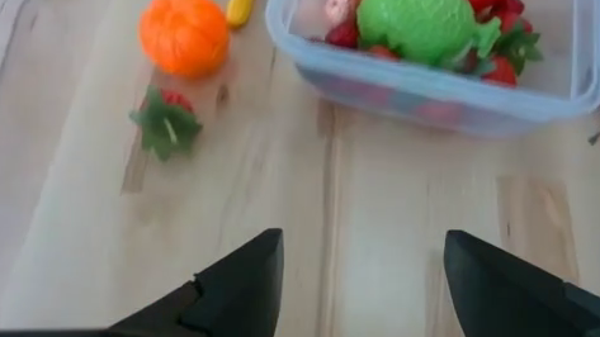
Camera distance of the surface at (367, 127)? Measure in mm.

About 254 millimetres.

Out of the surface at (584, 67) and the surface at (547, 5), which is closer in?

The surface at (584, 67).

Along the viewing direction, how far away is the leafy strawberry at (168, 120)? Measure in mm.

About 229 millimetres.

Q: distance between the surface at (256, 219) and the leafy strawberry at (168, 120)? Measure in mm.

About 73 millimetres.

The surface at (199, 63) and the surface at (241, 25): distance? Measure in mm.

About 53 millimetres.

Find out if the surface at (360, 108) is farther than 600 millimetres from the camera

Nope.

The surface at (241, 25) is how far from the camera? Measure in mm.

About 285 millimetres.

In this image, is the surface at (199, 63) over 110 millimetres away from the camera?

Yep.

